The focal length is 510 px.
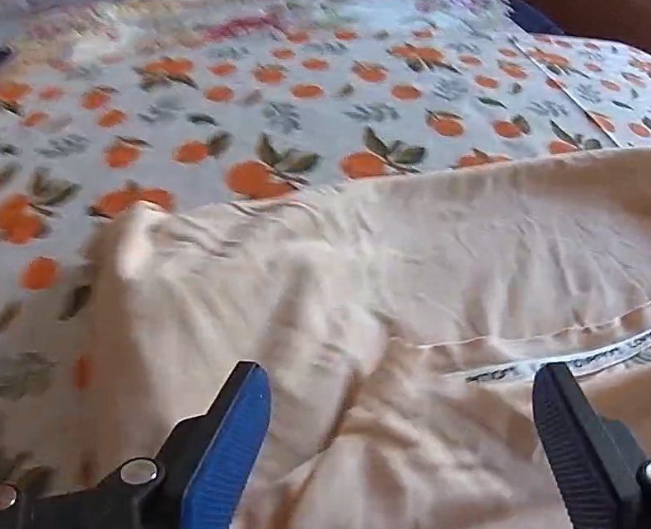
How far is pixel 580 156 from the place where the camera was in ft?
0.92

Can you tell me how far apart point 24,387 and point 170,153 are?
15.7 centimetres

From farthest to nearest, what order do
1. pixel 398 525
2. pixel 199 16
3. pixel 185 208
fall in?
pixel 199 16
pixel 185 208
pixel 398 525

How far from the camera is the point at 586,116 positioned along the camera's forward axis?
34.2 cm

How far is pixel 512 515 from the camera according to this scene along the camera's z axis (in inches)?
5.50

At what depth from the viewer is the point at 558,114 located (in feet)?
1.11

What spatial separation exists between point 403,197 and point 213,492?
0.20 meters

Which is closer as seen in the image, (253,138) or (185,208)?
(185,208)

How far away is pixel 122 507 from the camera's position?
2.66 inches

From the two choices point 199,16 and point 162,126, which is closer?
point 162,126

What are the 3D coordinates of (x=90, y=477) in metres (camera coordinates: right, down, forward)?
(-0.087, 0.075, 0.158)

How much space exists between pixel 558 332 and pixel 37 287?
0.24 m

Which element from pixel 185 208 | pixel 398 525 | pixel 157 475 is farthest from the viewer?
pixel 185 208

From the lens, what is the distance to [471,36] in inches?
16.85

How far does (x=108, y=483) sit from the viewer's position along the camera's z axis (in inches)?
2.88

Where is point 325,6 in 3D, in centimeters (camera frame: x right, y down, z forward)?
(-1.6, -65.5, 118.5)

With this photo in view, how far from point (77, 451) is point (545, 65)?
0.45 meters

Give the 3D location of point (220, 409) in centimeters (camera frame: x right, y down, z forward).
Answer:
(-2.1, 2.8, 9.5)

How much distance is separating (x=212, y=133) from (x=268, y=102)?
4.7 cm

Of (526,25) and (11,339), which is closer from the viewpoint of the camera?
(11,339)

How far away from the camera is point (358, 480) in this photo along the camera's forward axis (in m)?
0.15

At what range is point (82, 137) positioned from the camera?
29.5 cm

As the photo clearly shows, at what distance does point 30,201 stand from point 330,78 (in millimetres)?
218
